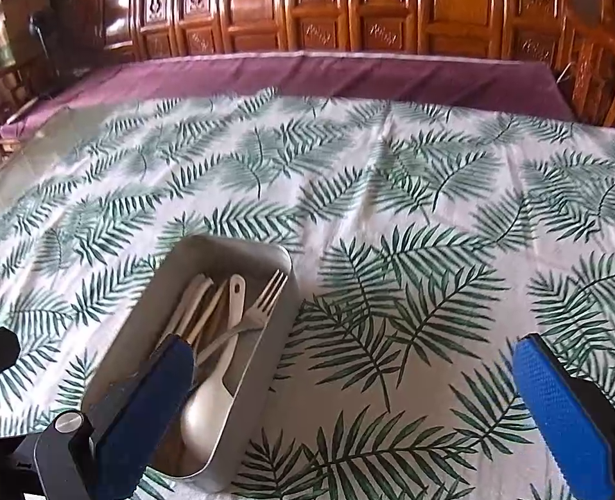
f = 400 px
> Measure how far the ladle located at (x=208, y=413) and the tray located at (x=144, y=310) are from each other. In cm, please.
11.0
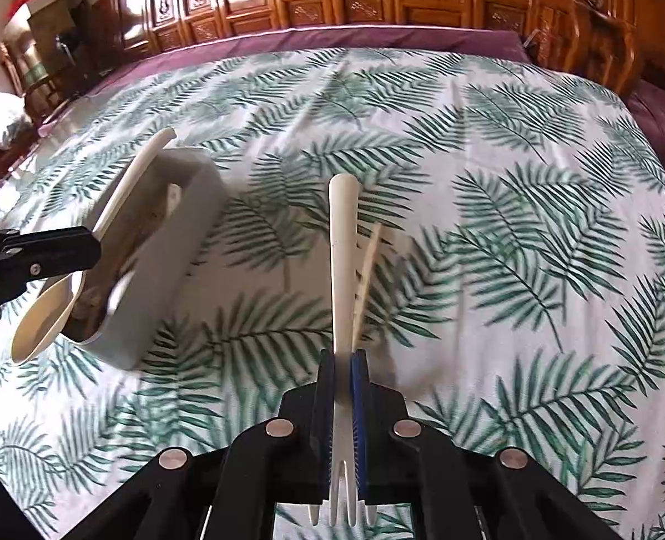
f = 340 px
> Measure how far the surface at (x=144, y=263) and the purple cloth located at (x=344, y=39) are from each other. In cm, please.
93.6
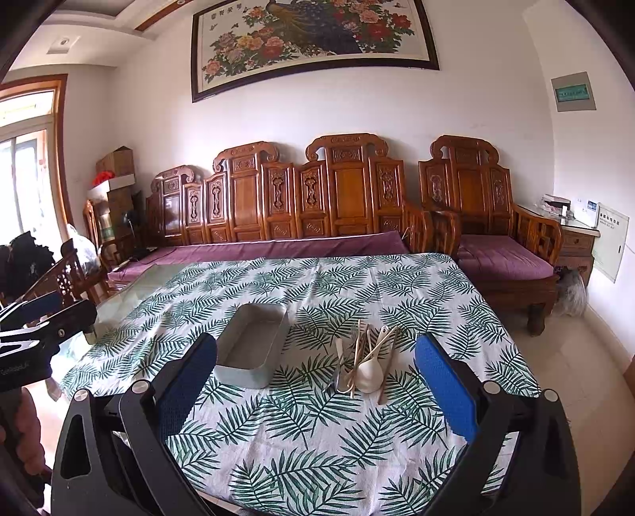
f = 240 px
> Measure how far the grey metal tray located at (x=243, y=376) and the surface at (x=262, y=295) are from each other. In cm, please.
34.1
